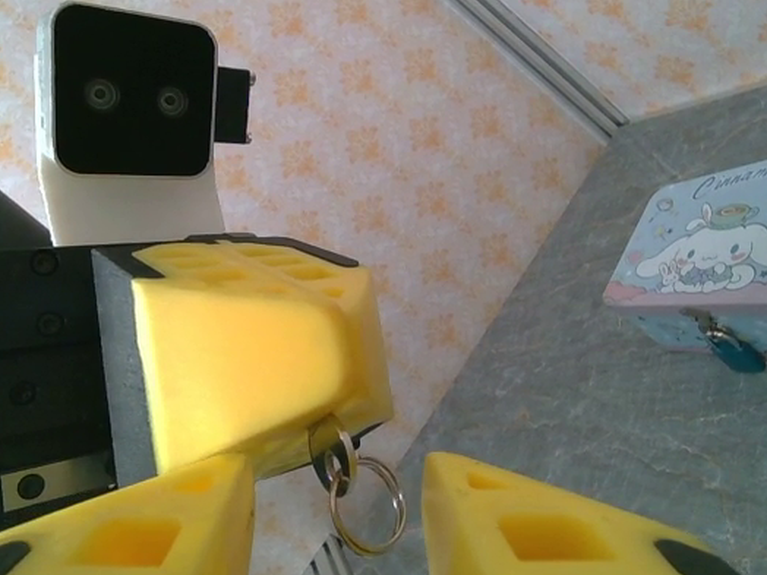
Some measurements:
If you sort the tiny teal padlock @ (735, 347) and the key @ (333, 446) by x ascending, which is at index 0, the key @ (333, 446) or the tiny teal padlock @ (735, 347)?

the key

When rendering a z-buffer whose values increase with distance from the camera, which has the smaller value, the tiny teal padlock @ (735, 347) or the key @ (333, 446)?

the key

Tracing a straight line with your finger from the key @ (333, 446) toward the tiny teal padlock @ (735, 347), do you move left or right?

right

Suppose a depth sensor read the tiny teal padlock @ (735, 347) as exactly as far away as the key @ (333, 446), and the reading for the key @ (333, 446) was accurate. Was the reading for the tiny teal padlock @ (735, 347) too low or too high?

too low

